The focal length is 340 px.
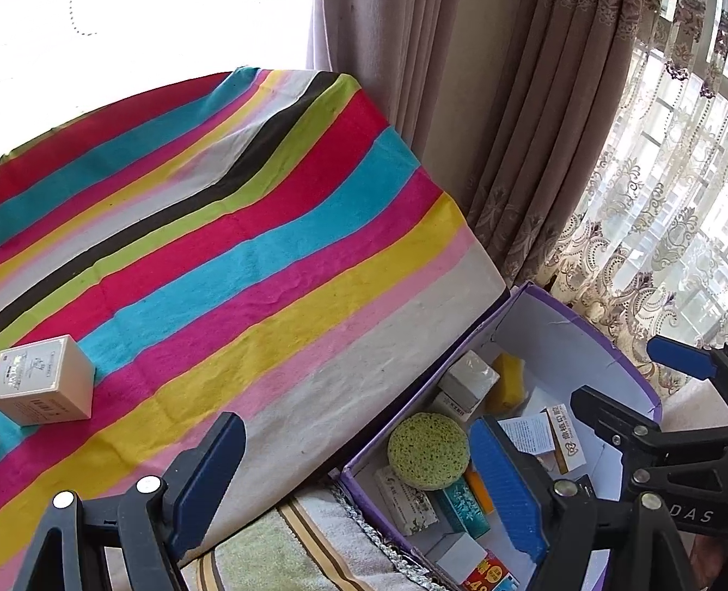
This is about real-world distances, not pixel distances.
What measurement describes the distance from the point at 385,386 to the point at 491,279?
0.182m

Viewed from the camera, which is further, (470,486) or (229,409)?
(470,486)

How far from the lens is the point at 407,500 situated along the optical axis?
0.858ft

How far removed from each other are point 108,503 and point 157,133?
59.4 centimetres

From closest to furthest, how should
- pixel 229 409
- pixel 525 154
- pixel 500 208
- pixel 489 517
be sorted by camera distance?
pixel 229 409
pixel 489 517
pixel 525 154
pixel 500 208

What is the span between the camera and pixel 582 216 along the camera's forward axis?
34.43 inches

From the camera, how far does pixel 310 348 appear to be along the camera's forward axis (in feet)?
0.875

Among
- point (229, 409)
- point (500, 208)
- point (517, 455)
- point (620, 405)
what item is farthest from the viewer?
point (500, 208)

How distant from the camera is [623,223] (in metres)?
0.751

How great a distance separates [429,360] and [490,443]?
7.10 inches

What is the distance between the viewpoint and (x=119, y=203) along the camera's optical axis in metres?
0.395

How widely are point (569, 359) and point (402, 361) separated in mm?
238

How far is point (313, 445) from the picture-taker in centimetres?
21.0

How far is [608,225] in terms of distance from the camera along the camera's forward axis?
0.799 meters

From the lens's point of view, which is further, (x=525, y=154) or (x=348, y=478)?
(x=525, y=154)

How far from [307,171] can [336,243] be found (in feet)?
0.405

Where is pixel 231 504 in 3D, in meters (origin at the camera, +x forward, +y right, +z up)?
(0.173, -0.086, -0.132)

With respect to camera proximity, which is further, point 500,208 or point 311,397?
point 500,208

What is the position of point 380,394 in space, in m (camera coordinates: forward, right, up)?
(0.246, 0.013, -0.074)

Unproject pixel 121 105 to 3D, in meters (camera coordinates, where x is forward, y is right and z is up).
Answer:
(0.394, -0.406, 0.338)

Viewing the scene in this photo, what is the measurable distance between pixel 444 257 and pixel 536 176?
631 mm

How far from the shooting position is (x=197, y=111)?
48.5cm

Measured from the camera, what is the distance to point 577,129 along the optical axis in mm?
634
